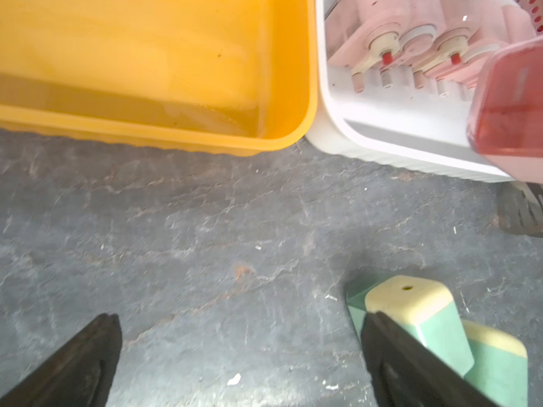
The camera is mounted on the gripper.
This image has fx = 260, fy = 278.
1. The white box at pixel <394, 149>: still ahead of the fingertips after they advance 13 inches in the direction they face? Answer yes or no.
no
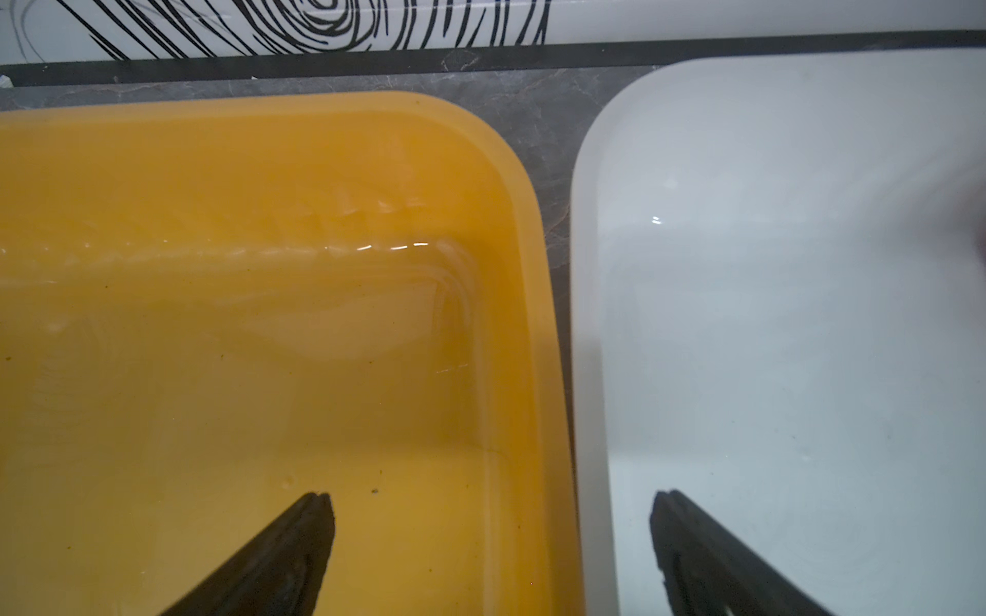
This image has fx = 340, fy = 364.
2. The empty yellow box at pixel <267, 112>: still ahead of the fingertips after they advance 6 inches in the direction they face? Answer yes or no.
no
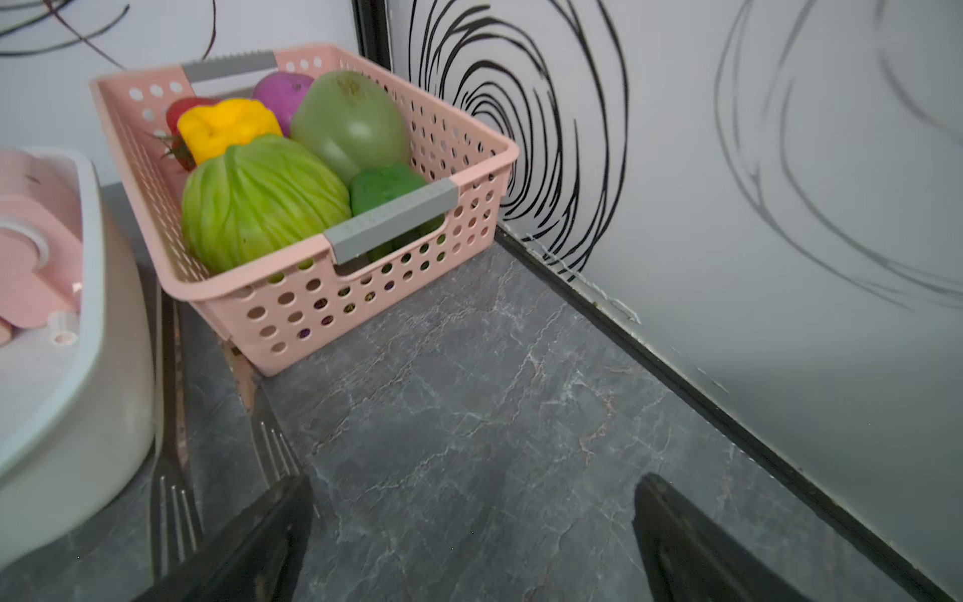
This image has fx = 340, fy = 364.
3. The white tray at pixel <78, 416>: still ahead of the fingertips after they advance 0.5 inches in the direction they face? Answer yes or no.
yes
